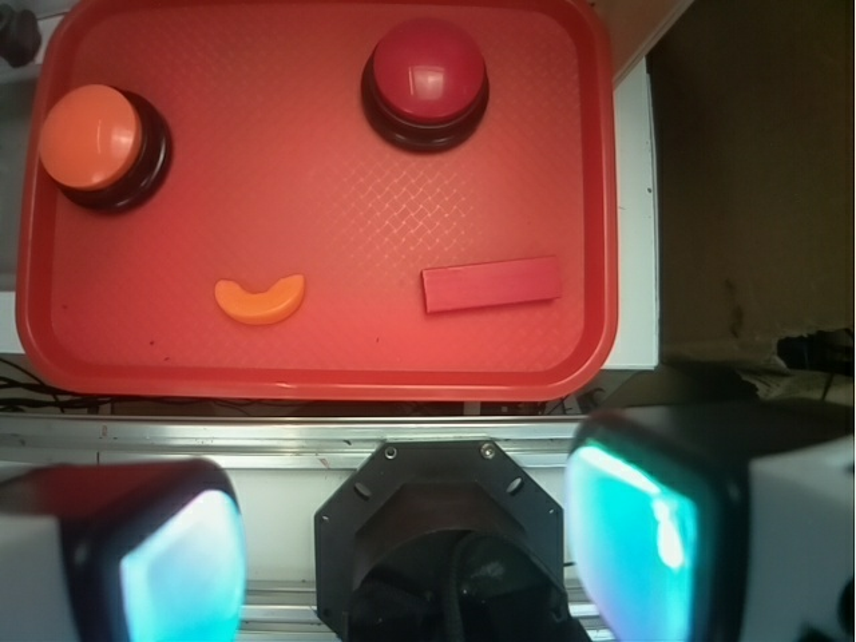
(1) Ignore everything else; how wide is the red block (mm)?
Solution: About 28 millimetres.
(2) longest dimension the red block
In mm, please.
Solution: I'd say 90 millimetres.
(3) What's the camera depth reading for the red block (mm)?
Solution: It's 286 millimetres away.
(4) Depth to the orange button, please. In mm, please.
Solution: I'd estimate 261 millimetres.
